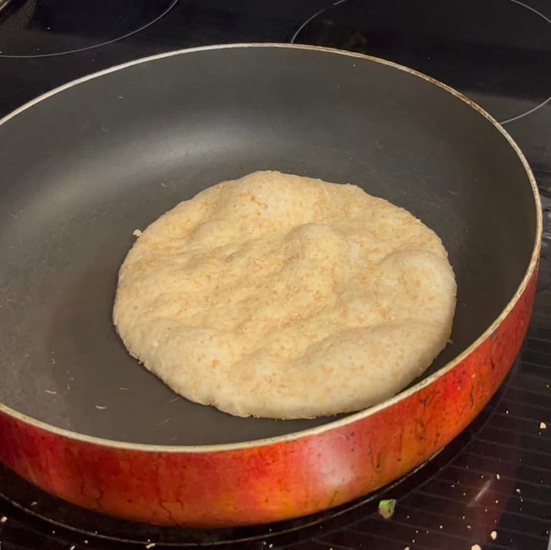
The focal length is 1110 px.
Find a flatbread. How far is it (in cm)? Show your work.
Location: (287, 297)
Edge pixels: (118, 297), (453, 297)
Size in pixels = 453 − 118 = 335 px
True size ≈ 16.0 cm
Distance from the camera = focal length × true size / size in pixels = 1110 × 16.0 / 335 = 53.0 cm
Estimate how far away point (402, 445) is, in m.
0.43
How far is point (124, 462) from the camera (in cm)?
41.5
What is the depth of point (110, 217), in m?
0.59
